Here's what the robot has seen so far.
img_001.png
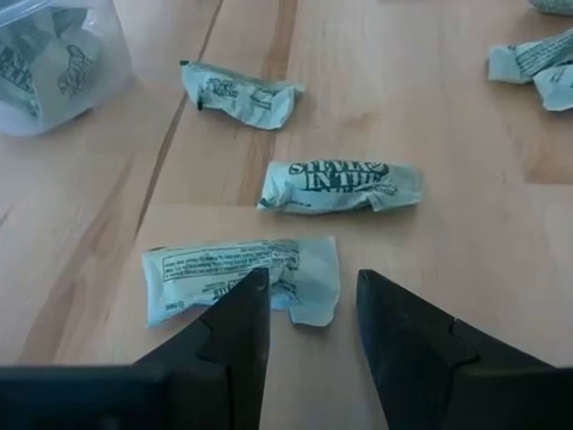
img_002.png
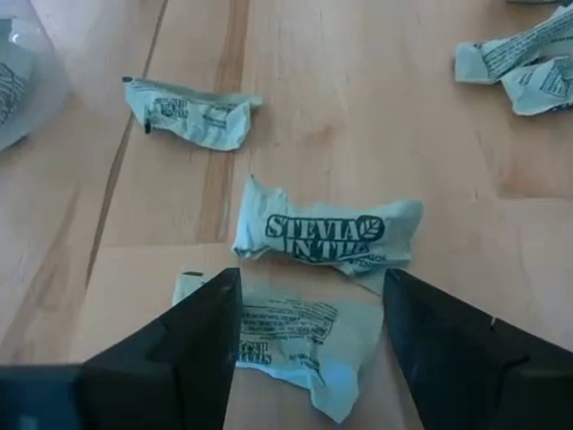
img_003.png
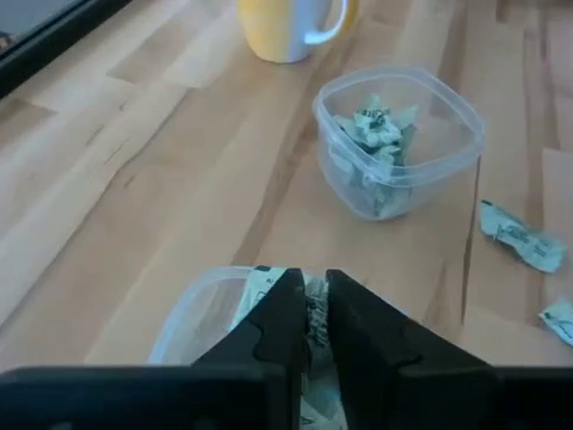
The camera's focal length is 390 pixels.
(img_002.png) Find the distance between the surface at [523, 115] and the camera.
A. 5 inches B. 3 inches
A

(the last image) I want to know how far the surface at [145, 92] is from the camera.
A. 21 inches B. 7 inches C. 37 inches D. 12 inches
D

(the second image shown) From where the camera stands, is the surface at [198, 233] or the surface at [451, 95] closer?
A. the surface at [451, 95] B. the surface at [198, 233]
B

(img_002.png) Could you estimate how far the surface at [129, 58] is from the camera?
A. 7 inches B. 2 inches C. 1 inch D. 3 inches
A

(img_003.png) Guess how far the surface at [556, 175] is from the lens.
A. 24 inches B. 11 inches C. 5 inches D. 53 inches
B

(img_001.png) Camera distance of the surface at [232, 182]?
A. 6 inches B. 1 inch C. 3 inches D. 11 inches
A

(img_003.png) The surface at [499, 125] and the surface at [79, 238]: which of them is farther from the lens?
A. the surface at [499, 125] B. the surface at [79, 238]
A

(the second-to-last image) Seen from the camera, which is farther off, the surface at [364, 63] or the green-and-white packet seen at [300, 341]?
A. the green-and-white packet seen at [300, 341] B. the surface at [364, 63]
B

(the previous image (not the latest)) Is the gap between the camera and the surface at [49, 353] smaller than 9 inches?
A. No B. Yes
B

